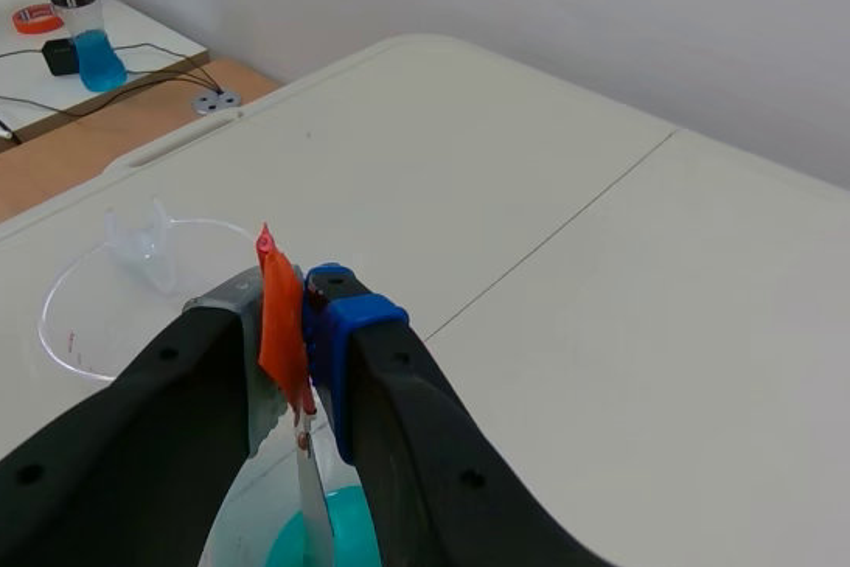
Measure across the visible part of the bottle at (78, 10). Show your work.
Physical size ≈ 6.3 cm
Edge pixels: (60, 17), (101, 2)
Apparent size = √((101 - 60)² + (17 - 2)²) = 44 px
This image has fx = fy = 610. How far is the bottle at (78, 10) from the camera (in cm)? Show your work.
Distance = focal length · physical size / apparent size = 610 · 6.3 / 44 = 87.3 cm
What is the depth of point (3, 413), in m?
0.312
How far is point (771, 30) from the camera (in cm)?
44.7
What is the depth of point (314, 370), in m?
0.117
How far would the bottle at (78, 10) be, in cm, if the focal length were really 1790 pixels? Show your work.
Distance = focal length · physical size / apparent size = 1790 · 6.3 / 44 = 256.3 cm
